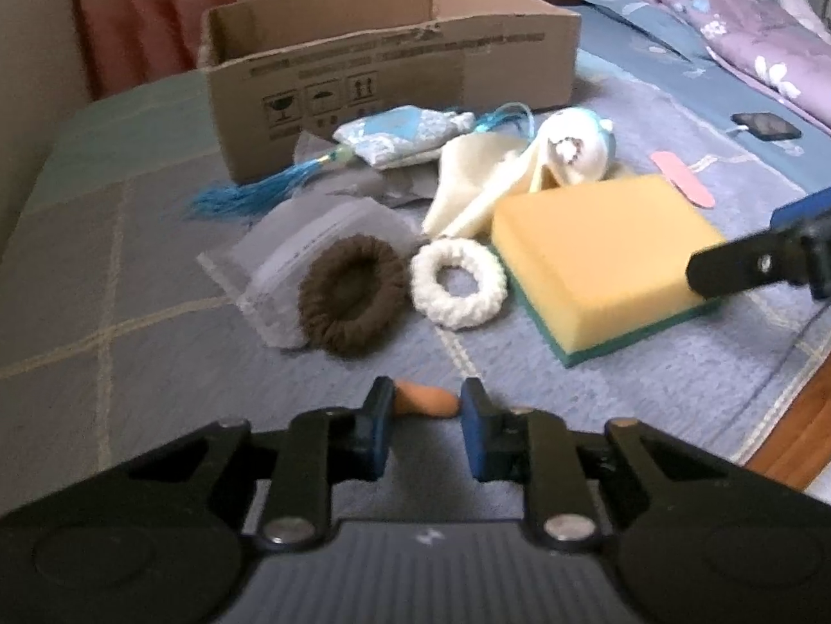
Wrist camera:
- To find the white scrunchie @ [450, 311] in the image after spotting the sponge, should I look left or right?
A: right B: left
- B
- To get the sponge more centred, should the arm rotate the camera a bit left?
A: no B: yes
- A
